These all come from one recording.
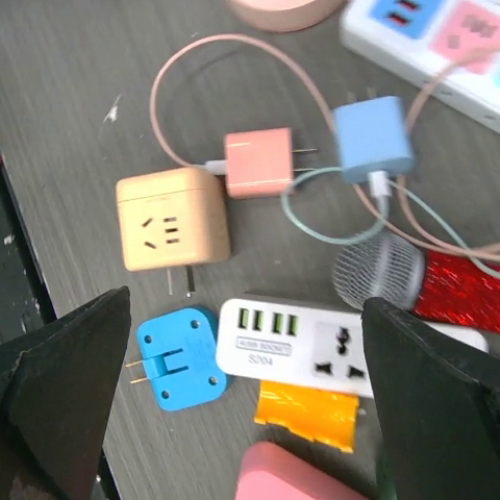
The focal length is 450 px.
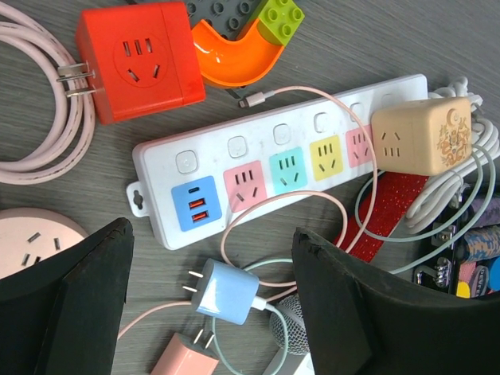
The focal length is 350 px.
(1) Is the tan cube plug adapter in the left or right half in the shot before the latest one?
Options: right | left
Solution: left
